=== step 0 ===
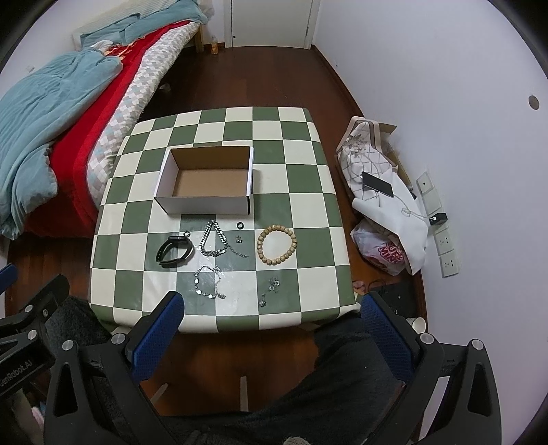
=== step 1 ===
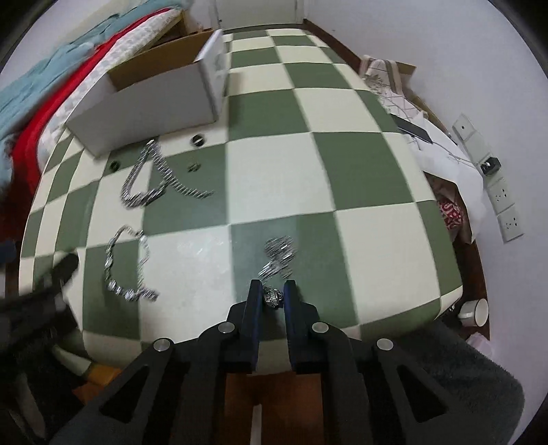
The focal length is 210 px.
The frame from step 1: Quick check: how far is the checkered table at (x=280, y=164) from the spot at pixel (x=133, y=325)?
172 millimeters
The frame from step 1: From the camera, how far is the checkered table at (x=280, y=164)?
163 millimeters
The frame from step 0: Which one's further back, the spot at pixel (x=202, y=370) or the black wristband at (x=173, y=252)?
the spot at pixel (x=202, y=370)
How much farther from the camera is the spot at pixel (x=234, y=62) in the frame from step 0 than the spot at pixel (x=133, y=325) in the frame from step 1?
1321 millimeters
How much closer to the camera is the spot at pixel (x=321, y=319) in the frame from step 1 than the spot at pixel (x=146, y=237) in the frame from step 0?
263 millimeters
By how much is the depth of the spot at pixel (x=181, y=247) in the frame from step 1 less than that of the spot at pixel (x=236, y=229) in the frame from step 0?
265 millimeters
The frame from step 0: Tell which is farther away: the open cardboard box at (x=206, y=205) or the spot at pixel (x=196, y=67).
the spot at pixel (x=196, y=67)
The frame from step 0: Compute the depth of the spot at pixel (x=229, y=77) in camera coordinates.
1320 millimeters
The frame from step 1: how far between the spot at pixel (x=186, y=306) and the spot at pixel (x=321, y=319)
89 millimeters
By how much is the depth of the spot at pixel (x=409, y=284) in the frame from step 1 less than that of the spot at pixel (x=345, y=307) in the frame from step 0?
244 millimeters
